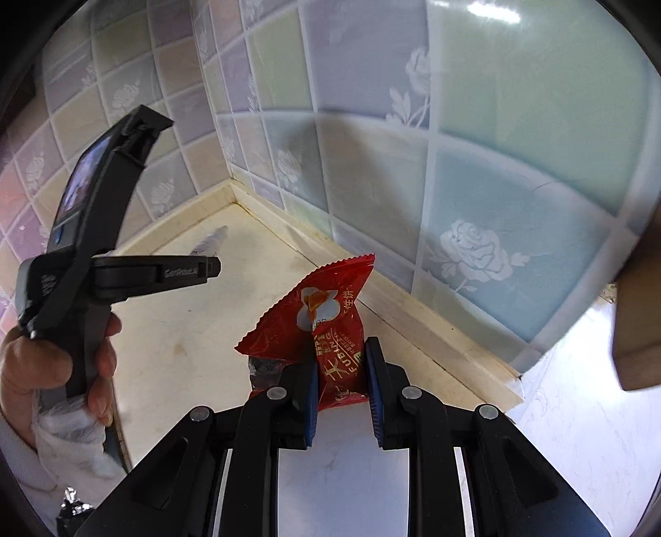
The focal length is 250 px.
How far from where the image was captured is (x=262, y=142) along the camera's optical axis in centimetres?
27.6

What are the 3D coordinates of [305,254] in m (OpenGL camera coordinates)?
(-0.043, 0.036, -0.328)

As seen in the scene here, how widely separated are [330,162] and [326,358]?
0.172 m

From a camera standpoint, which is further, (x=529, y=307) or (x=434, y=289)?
(x=434, y=289)

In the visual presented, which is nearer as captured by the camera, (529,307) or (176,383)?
(529,307)

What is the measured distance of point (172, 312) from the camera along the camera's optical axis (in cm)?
29.4

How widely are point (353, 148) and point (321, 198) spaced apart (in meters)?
0.081

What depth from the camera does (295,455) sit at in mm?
184

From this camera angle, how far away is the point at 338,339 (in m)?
0.117

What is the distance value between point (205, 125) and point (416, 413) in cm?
48.6

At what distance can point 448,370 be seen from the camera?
22.0 cm

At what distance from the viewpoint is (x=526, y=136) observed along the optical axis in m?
0.083

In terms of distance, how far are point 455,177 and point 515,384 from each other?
0.577 feet

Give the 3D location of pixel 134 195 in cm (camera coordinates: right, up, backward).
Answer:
(-35.3, 15.0, -31.6)

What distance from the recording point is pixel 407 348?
244 millimetres

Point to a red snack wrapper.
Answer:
(326, 326)

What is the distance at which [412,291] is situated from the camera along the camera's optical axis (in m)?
0.227

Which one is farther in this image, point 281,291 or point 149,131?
point 281,291
